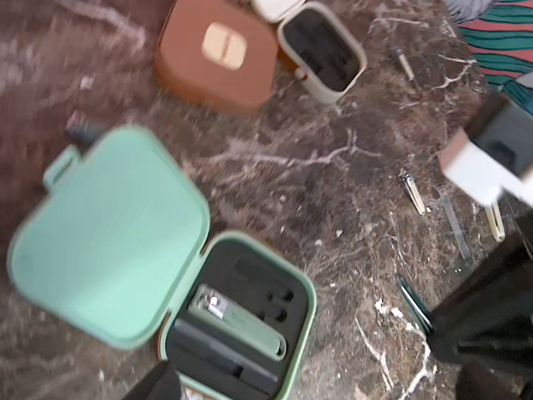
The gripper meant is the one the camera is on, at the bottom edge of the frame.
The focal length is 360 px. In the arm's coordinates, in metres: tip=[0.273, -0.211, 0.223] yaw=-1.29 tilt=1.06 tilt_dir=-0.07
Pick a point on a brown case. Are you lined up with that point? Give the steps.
Brown case: at (215, 43)
Where the gripper would land if lowered straight down: (161, 378)
Gap right in the picture ≈ -0.007 m (as if seen from straight overhead; perspective puts the point's pixel right of the landing spot)
Gap up in the picture ≈ 0.266 m
Picture right, in the arm's axes = (cos(yaw), sin(yaw)) = (cos(-1.29), sin(-1.29)) = (0.277, -0.961)
Picture up, in the arm's axes = (-sin(yaw), cos(yaw)) = (0.961, 0.277)
Move = gap right * picture right + gap up * picture up = -0.007 * (0.277, -0.961) + 0.266 * (0.961, 0.277) = (0.254, 0.080) m
Target = tip + move = (0.273, -0.211) + (0.254, 0.080) = (0.527, -0.131) m
Distance to move = sqrt(0.254^2 + 0.080^2) = 0.266 m
Lined up (within 0.02 m)? 0.266 >= 0.02, so no
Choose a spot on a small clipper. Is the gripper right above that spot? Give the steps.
Small clipper: at (212, 308)
Where the gripper would land if lowered straight down: (161, 378)
Gap right in the picture ≈ 0.024 m
Gap up in the picture ≈ 0.043 m
Picture right, in the arm's axes = (cos(yaw), sin(yaw)) = (cos(-1.29), sin(-1.29)) = (0.277, -0.961)
Picture up, in the arm's axes = (-sin(yaw), cos(yaw)) = (0.961, 0.277)
Move = gap right * picture right + gap up * picture up = 0.024 * (0.277, -0.961) + 0.043 * (0.961, 0.277) = (0.048, -0.011) m
Target = tip + move = (0.273, -0.211) + (0.048, -0.011) = (0.321, -0.222) m
Distance to move = sqrt(0.048^2 + (-0.011)^2) = 0.049 m
Lined up (within 0.02 m)? 0.049 >= 0.02, so no
